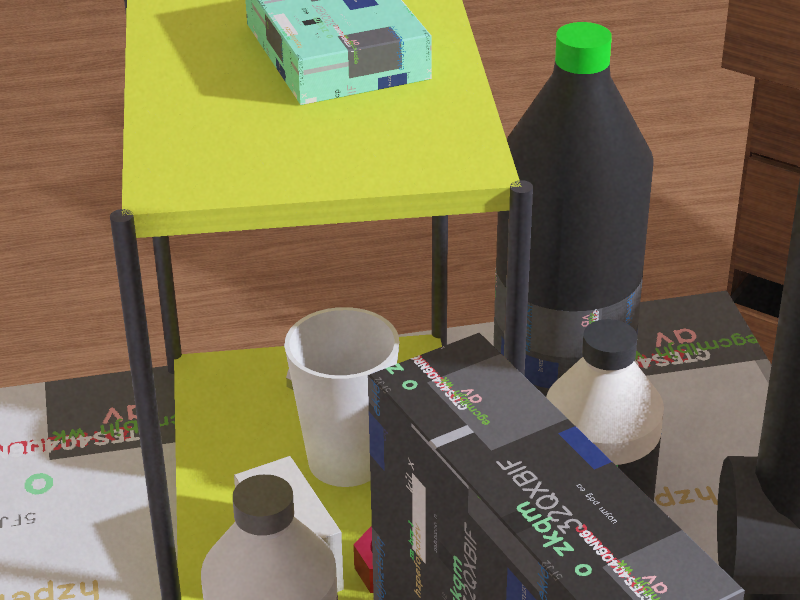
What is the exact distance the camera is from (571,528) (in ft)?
2.136

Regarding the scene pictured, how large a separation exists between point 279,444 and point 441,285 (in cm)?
16.1

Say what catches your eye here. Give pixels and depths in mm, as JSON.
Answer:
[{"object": "box", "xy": [341, 45], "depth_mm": 852}]

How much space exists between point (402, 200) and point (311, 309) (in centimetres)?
180.2

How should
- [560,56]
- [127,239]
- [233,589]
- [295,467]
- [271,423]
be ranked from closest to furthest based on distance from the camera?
[127,239] → [233,589] → [560,56] → [295,467] → [271,423]

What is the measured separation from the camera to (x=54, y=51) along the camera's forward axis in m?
3.246

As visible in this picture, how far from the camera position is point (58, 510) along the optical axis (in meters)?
1.076

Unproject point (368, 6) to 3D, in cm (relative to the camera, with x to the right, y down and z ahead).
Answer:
(-1.6, -15.3, 88.5)

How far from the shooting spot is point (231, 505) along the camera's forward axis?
105.9 cm

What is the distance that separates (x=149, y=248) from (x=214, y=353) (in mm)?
1569

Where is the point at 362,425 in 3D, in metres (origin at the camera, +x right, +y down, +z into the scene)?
(-0.023, 0.077, 1.036)

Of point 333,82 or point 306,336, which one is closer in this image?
point 333,82

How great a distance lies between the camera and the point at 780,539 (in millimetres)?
755

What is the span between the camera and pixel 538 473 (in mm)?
676

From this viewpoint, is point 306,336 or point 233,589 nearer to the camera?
point 233,589

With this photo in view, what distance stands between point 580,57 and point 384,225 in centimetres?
185.6

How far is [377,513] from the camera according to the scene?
2.526ft

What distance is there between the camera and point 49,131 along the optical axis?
9.879ft
